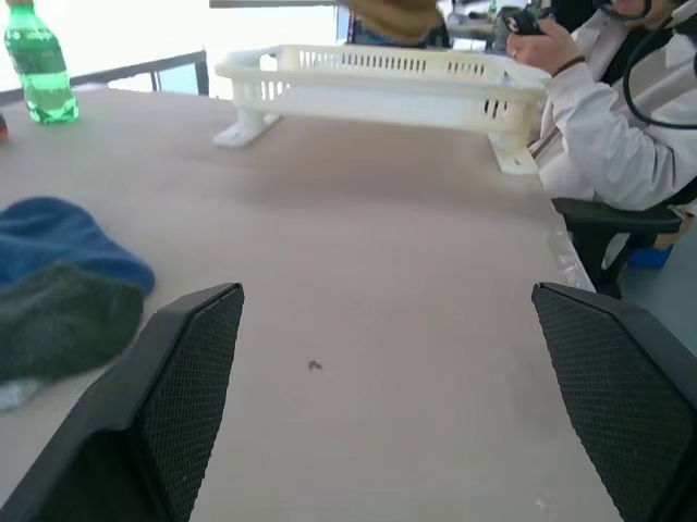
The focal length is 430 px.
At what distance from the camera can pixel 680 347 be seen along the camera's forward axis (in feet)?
0.218

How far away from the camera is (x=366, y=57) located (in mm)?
644

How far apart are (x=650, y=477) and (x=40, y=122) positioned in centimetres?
74.6

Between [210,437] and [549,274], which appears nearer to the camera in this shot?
[210,437]

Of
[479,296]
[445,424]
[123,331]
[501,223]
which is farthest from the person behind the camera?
[501,223]

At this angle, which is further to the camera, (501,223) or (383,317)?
(501,223)

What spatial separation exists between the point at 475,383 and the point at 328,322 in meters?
0.091

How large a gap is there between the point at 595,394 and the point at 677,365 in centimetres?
1.8

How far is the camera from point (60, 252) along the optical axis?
282 mm

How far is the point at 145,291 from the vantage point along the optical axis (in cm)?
28.0

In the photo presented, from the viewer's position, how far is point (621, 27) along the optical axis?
748 millimetres

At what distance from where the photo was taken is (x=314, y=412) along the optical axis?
207 millimetres

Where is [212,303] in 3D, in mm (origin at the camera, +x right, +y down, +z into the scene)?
(-27, 8, 86)

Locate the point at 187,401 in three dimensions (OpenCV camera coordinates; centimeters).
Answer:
(-2.7, 2.3, 7.1)

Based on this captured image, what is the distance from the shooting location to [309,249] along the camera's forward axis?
1.097ft

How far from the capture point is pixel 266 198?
0.412 meters

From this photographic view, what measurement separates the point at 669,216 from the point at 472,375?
73.4 centimetres
